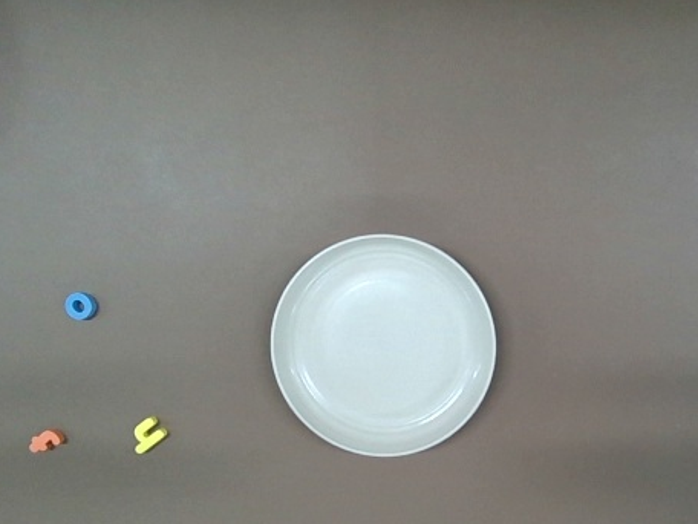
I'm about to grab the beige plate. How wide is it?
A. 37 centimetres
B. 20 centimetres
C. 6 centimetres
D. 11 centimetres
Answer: B.
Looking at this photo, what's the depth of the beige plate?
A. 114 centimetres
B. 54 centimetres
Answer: B.
